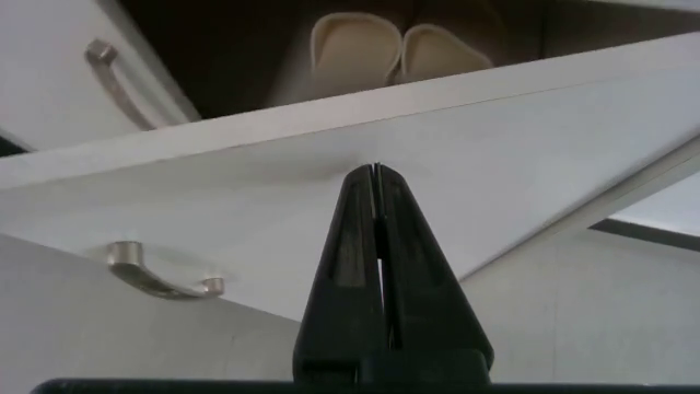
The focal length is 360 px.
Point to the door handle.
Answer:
(156, 281)

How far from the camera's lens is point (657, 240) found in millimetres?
948
